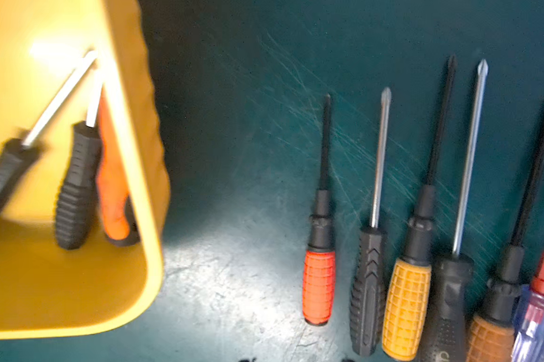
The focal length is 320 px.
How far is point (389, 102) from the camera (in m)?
0.173
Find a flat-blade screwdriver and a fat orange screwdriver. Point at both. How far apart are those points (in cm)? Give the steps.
Flat-blade screwdriver: at (366, 298), depth ≈ 18.5 cm
Fat orange screwdriver: at (319, 269), depth ≈ 17.8 cm
Gap in the image plane ≈ 3.3 cm
Depth gap = 18.5 − 17.8 = 0.7 cm
Distance = √(gap in the image plane² + depth gap²) = √(3.3² + 0.7²) = 3.4 cm
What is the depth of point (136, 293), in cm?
13.4
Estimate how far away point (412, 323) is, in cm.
17.7
